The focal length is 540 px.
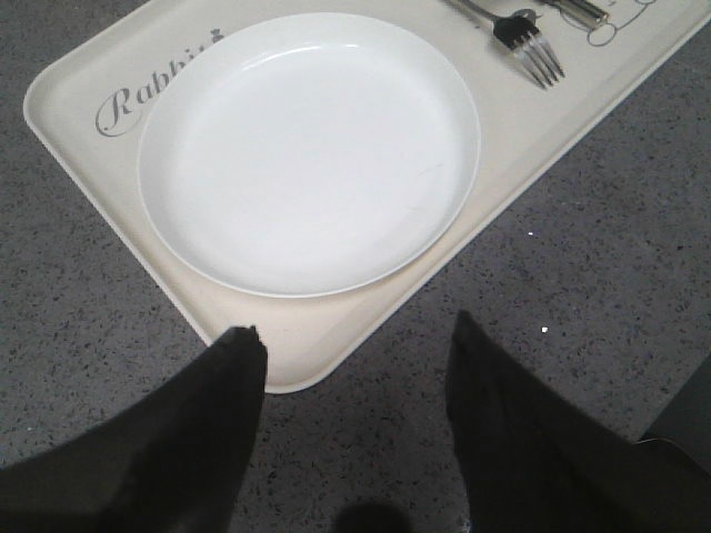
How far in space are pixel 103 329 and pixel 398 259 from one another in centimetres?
15.3

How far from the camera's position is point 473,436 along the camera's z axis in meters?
0.103

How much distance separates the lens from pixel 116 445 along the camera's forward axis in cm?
7.2

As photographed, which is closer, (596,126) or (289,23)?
(596,126)

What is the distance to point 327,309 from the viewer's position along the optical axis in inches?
10.61

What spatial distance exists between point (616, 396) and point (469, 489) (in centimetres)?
16.5

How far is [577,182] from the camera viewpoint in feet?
0.955

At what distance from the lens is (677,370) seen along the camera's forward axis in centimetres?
24.5

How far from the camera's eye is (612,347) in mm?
252

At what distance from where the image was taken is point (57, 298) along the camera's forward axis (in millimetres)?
287

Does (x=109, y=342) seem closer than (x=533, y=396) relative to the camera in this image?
No

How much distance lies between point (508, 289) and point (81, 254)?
0.226m

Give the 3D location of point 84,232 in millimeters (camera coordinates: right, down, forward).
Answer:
(-150, -5, 304)

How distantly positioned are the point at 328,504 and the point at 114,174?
0.706ft

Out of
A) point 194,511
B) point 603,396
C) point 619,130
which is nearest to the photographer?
point 194,511

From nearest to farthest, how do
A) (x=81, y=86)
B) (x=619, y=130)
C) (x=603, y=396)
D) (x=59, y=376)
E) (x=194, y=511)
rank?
(x=194, y=511)
(x=603, y=396)
(x=59, y=376)
(x=619, y=130)
(x=81, y=86)

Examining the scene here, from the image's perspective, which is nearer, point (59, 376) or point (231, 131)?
point (59, 376)

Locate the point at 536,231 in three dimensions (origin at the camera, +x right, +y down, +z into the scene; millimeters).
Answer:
(92, -5, 281)

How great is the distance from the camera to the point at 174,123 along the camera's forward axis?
316 millimetres

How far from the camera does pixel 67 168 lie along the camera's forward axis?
312mm

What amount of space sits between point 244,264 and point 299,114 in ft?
0.326

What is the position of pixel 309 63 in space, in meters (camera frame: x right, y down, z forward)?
(-0.029, -0.110, 0.339)

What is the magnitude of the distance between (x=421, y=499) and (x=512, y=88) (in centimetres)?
22.7
